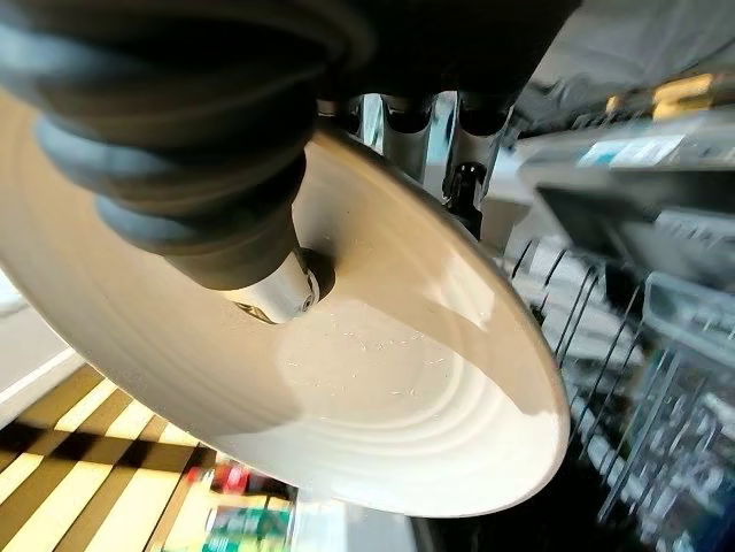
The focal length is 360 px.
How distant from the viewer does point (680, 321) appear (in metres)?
0.286

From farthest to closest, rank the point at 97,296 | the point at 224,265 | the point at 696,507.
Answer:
the point at 696,507 > the point at 97,296 > the point at 224,265

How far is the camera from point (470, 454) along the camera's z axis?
14.0 cm

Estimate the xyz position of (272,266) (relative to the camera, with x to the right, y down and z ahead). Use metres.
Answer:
(-0.016, -0.006, 0.076)

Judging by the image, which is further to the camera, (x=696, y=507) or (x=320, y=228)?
(x=696, y=507)

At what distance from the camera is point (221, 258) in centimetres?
6.4

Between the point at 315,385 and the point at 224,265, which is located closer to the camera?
the point at 224,265

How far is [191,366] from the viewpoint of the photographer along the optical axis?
0.188 m

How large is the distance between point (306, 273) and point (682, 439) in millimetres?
344

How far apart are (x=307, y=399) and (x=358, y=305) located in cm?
8.8

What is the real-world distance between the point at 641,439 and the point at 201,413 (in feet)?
1.162

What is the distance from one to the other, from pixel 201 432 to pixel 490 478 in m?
0.161

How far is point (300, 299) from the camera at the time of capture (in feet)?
0.318

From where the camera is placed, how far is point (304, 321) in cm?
15.1

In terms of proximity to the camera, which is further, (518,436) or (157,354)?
(157,354)

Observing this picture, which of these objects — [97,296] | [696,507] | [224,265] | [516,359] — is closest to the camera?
[224,265]

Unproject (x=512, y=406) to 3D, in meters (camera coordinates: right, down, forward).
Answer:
(0.049, 0.034, 0.110)

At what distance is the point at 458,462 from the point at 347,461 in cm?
7.6

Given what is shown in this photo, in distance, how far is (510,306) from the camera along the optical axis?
3.08 inches

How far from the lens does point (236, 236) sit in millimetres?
60

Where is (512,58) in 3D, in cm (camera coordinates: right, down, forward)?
(3.0, -4.3, 6.7)

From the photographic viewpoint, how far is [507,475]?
0.409ft

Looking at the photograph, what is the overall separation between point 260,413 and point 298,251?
5.84 inches
